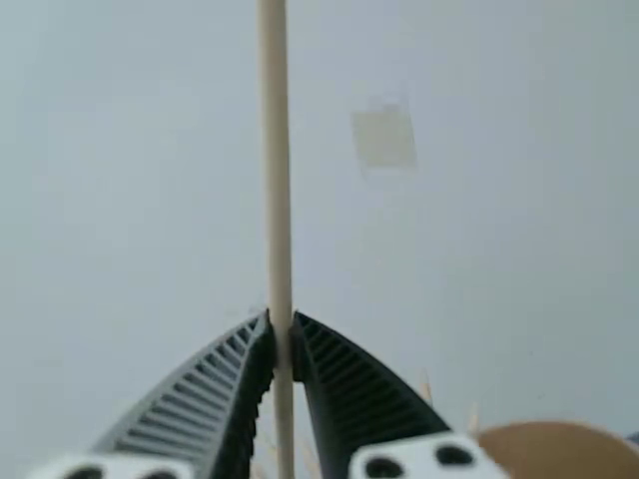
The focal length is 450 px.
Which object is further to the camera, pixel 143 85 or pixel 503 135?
pixel 503 135

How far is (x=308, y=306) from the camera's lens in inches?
15.97

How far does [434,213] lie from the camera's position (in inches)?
16.56

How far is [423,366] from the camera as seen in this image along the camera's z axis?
0.429m

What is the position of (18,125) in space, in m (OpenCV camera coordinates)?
(-0.239, -0.092, 0.360)

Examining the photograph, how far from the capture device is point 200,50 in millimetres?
383

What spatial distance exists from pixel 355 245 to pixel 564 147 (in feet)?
0.732

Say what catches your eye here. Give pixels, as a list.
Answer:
- upright chopstick (273, 149)

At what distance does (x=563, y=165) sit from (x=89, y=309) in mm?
447

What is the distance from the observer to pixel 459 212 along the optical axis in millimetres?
425

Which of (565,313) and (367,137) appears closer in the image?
(367,137)

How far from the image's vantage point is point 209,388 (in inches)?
3.63

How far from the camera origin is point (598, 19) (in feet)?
1.374

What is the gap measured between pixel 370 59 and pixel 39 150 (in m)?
0.287

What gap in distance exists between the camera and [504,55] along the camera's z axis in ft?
1.357

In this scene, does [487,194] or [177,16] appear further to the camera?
[487,194]

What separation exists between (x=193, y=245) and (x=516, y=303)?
31.2 centimetres

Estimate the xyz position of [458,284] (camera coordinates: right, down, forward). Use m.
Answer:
(0.134, 0.043, 0.430)
